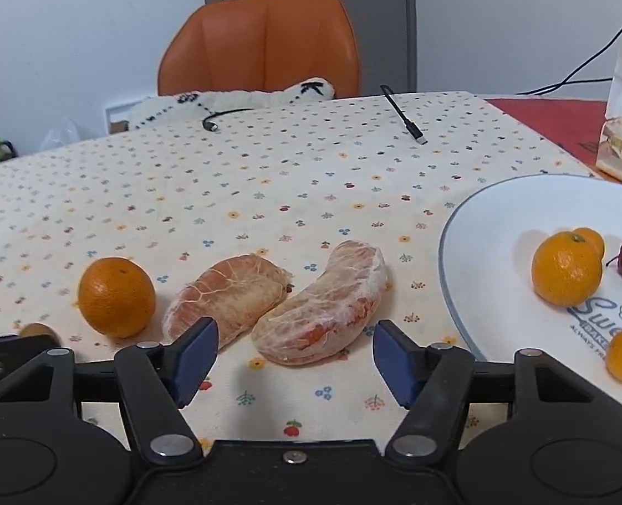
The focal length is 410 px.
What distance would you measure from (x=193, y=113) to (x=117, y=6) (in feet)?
3.31

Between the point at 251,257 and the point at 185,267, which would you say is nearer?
the point at 251,257

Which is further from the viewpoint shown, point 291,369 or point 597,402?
point 291,369

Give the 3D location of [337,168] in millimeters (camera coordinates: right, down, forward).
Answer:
(23, -71, 346)

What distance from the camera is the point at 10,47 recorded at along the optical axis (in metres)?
1.26

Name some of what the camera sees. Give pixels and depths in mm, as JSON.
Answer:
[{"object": "orange chair", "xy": [266, 40], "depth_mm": 857}, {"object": "white plate", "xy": [477, 217], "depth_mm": 208}]

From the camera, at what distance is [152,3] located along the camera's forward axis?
1.34 metres

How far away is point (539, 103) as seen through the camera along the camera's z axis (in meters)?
0.51

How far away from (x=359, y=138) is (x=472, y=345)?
0.970 ft

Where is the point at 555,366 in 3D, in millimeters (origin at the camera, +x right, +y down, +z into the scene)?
(55, 26, 79)

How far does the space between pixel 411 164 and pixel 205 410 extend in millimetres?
266

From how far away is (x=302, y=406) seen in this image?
0.16 m

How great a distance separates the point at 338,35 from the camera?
76.3 cm

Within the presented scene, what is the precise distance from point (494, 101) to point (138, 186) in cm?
47.1

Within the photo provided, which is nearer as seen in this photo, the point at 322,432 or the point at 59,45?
the point at 322,432

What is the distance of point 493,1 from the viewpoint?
3.351ft

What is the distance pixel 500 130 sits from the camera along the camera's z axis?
407 millimetres

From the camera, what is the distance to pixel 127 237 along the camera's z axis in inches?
10.90
